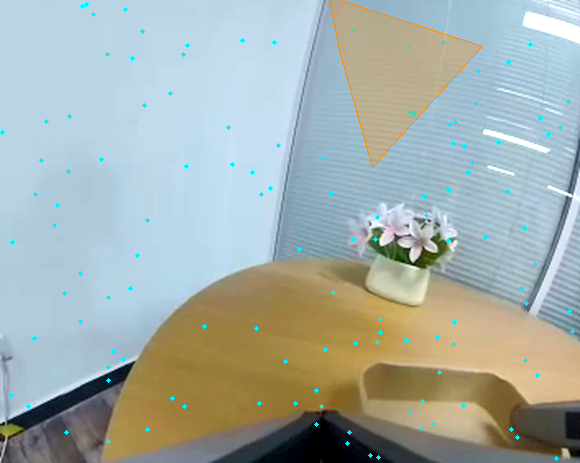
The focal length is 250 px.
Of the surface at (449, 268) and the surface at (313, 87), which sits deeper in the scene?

the surface at (313, 87)

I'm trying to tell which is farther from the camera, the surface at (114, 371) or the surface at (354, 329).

the surface at (114, 371)

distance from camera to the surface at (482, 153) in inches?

about 27.4 inches

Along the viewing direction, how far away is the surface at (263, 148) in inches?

about 44.0 inches

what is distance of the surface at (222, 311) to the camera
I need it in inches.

about 11.8 inches

